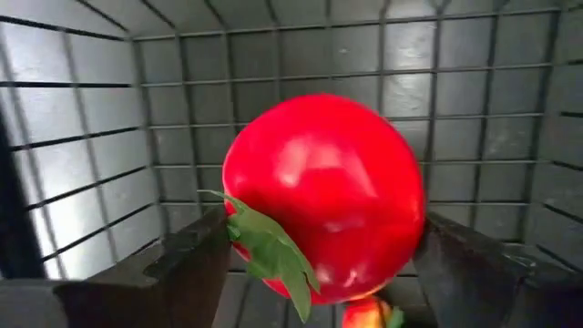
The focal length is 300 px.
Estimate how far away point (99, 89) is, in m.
0.175
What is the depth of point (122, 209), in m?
0.197
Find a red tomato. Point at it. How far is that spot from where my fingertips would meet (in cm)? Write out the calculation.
Where the fingertips would meet: at (321, 218), depth ≈ 11.0 cm
Red tomato: at (323, 196), depth ≈ 7.7 cm
Forward = object depth - fingertip depth = 7.7 - 11.0 = -3.3 cm
Right of the fingertips ≈ -0.2 cm
Down from the fingertips ≈ -1.1 cm
Straight-line distance = sqrt(forward^2 + right^2 + down^2) = sqrt((-3.3)^2 + (-0.2)^2 + (-1.1)^2) = 3.5 cm
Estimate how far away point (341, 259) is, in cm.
8.2
